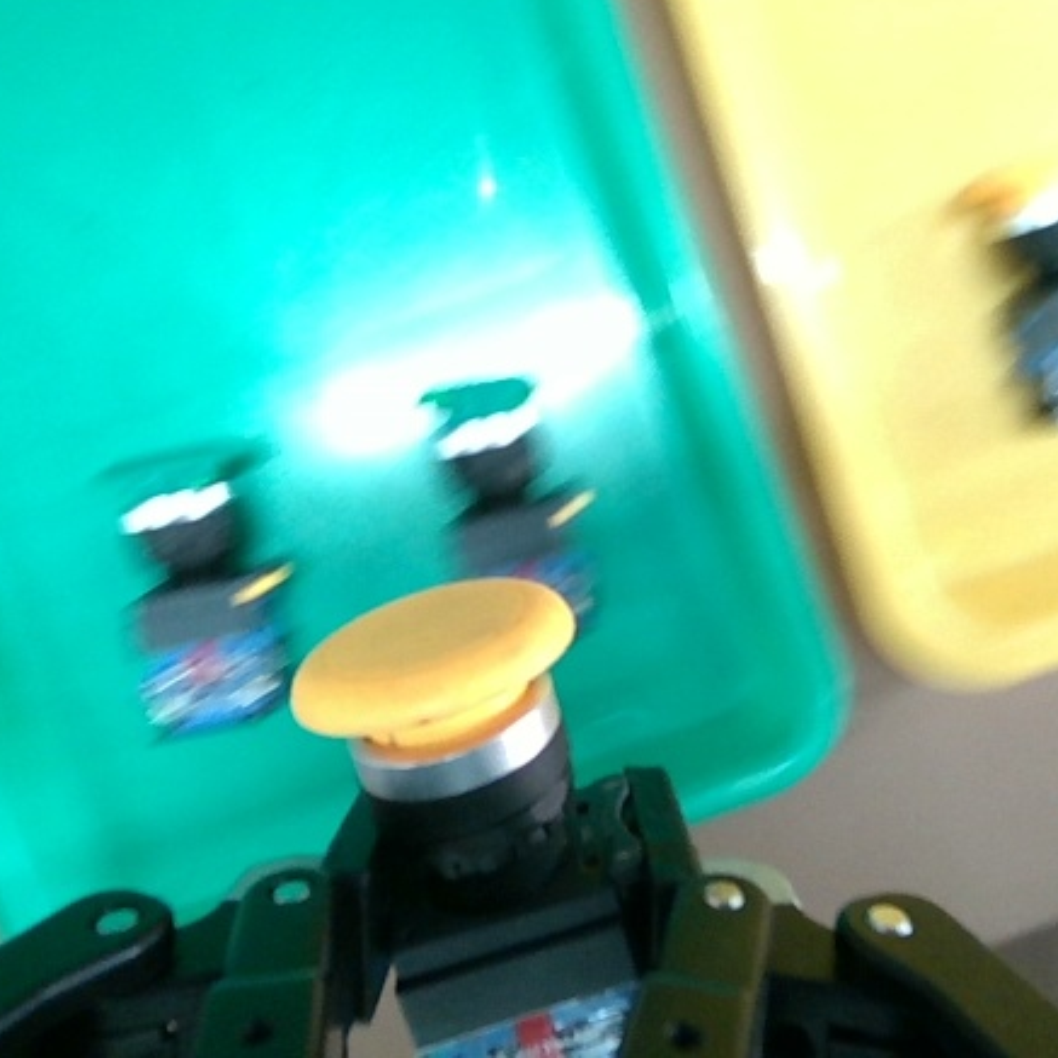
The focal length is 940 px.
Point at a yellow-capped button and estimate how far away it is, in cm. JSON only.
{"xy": [420, 671], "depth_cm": 12.5}
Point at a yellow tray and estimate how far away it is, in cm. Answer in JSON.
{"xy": [887, 52], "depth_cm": 28.6}
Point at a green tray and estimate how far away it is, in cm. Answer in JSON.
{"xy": [182, 173], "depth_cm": 27.9}
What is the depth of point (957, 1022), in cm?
9.2
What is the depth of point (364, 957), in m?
0.12
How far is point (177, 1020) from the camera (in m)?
0.10
